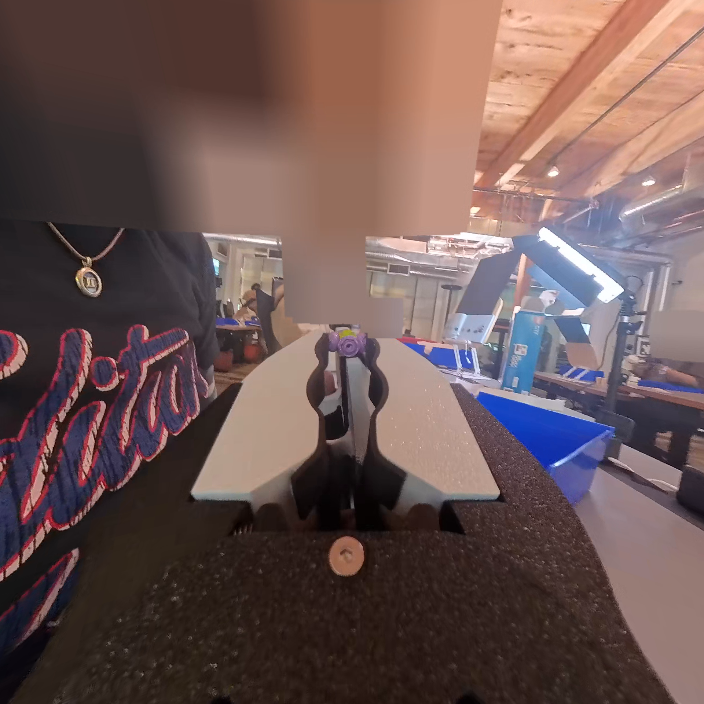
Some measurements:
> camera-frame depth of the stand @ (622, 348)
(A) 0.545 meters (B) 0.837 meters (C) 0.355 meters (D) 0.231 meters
B
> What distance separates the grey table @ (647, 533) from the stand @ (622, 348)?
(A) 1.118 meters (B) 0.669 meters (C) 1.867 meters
B
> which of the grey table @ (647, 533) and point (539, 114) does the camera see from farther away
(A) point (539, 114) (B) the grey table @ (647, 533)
A
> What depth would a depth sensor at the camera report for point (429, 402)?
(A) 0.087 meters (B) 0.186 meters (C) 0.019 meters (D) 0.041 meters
A
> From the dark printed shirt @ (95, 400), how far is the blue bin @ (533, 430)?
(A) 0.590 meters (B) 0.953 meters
A
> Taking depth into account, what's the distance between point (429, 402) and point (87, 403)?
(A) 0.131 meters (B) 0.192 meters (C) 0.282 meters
B
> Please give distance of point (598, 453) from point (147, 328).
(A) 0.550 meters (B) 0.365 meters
A
